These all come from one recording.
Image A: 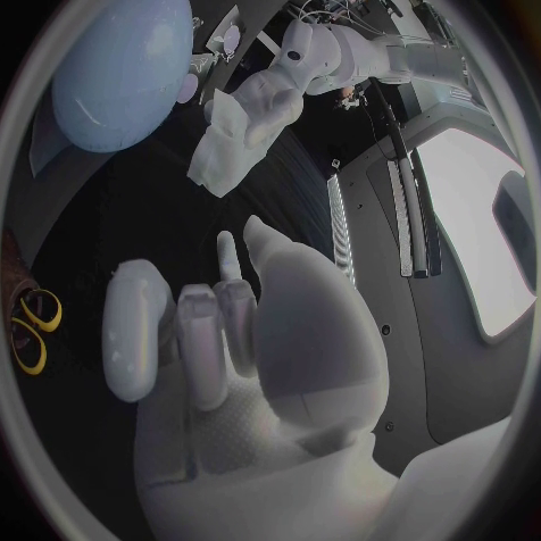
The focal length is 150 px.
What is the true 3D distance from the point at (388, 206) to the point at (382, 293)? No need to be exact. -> 0.9 meters
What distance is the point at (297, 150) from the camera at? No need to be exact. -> 2.0 meters
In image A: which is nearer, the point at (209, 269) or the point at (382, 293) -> The point at (209, 269)
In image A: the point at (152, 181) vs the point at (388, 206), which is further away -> The point at (388, 206)
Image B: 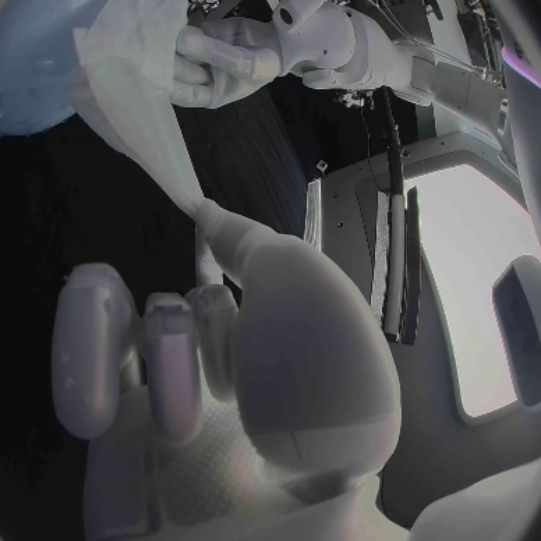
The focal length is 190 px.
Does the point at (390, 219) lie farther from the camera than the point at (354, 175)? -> No
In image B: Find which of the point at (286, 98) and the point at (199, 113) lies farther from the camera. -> The point at (286, 98)
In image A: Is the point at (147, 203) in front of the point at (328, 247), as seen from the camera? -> Yes
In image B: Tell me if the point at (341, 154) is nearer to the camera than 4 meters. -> Yes
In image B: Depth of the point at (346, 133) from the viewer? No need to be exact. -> 2.3 meters
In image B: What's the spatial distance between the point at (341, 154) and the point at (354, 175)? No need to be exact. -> 0.4 meters
